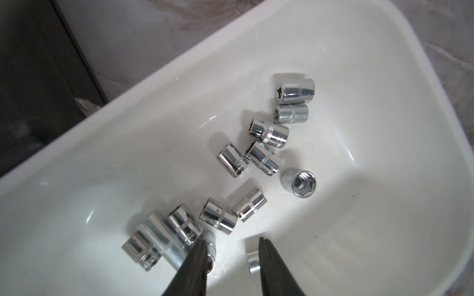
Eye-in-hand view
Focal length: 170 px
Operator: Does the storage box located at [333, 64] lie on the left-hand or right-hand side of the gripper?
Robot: Should be right.
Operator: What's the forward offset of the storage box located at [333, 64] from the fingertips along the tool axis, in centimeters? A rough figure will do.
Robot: It's 6 cm.
